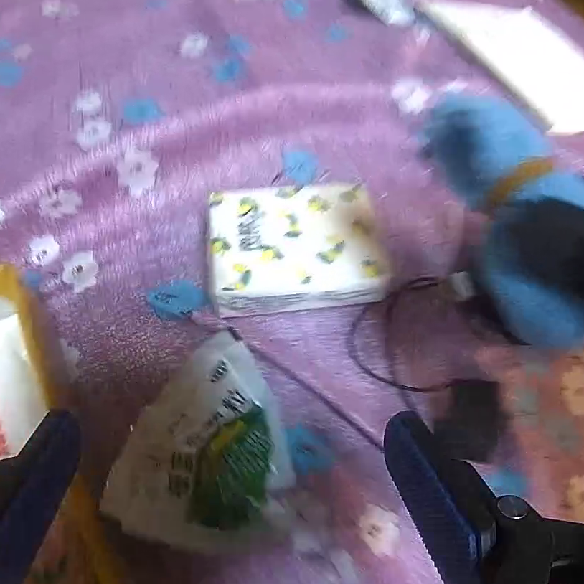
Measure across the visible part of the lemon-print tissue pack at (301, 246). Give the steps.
Real span ≈ 7.3 cm
Edge pixels: (208, 256), (379, 239)
Span in pixels = sqrt((379 - 208)^2 + (256 - 239)^2) = 172 px
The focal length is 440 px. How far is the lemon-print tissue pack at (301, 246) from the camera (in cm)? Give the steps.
Depth = focal length * real span / span in pixels = 440 * 7.3 / 172 = 18.7 cm
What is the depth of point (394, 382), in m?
0.173
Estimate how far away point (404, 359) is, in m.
0.177
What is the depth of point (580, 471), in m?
0.143
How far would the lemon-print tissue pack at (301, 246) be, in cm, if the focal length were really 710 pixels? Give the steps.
Depth = focal length * real span / span in pixels = 710 * 7.3 / 172 = 30.1 cm
